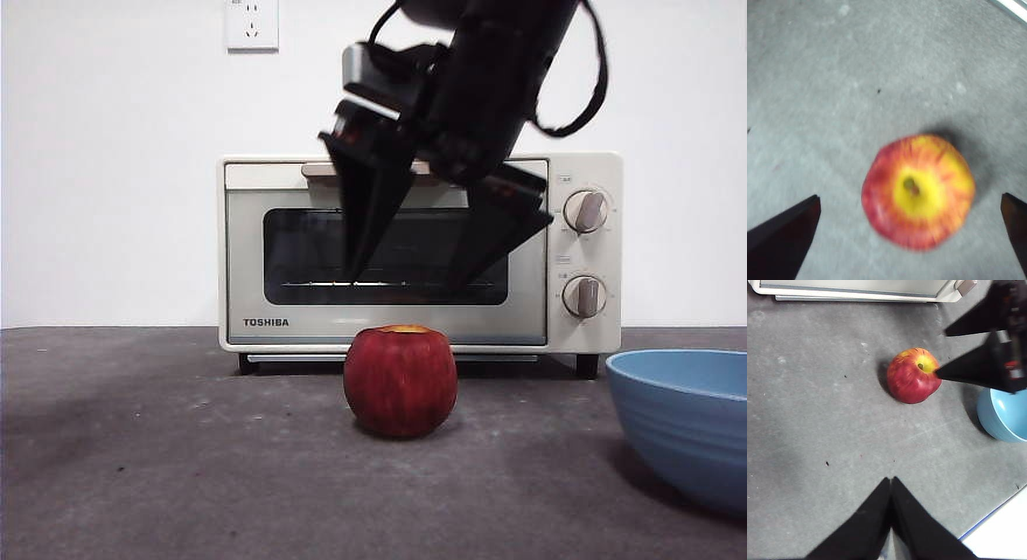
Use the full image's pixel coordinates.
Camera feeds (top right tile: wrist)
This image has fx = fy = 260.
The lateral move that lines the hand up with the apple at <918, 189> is 0.3 centimeters to the right.
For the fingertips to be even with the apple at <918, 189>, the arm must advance 3.0 centimeters.
